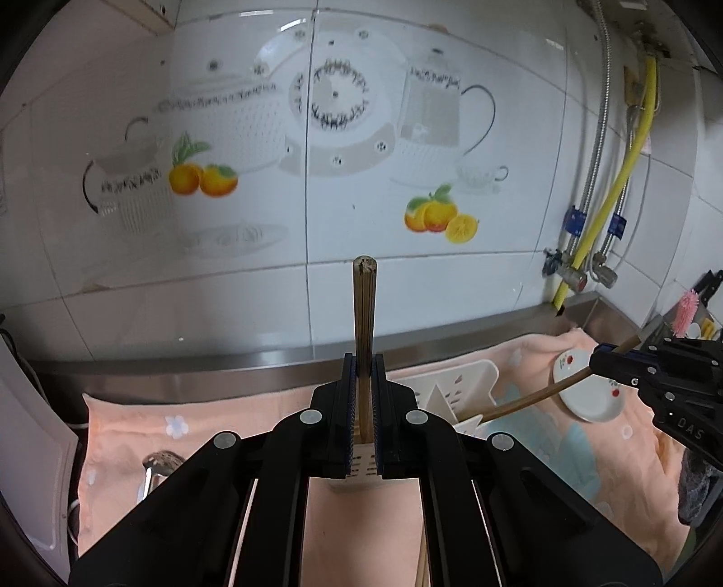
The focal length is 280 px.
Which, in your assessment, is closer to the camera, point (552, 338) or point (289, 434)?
point (289, 434)

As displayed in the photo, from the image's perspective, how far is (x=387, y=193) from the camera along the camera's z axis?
25.8cm

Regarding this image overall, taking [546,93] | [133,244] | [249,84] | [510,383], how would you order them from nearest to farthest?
[249,84] → [133,244] → [546,93] → [510,383]

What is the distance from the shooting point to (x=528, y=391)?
1.350ft

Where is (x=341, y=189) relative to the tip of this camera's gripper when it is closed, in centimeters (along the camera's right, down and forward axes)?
(-2.0, -12.8, 11.3)

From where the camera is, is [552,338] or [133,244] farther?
[552,338]

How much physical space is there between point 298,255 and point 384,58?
0.208 metres

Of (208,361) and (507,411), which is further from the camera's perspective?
(208,361)

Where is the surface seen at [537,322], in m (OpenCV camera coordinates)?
(0.312, 0.056, 0.430)

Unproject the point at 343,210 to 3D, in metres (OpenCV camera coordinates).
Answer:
(-0.020, -0.077, 0.255)

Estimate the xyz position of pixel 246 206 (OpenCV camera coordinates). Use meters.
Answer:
(-0.105, -0.076, 0.225)

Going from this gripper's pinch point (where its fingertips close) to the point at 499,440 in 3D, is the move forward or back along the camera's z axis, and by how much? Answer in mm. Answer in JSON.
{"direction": "back", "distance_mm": 67}

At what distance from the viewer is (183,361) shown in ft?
0.926

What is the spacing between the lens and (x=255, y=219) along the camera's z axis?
0.234 metres

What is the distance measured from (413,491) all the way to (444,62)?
18.89 inches

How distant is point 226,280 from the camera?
10.12 inches

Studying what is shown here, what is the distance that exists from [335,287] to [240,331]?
12.1 cm

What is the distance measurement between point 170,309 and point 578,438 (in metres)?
0.621

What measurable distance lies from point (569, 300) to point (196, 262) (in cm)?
63.0

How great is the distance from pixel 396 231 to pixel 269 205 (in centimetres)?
13.1

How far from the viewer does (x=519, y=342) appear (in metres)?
0.424

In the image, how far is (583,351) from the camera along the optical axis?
444mm

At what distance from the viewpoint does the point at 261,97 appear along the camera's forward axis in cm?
17.6

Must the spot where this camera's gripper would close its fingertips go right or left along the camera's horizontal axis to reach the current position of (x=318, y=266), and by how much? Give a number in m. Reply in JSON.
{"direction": "left", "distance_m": 0.046}

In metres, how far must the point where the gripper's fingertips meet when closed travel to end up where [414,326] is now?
0.248

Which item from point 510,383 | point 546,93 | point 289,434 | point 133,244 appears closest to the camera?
point 289,434

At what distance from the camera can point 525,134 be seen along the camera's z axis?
0.840 ft
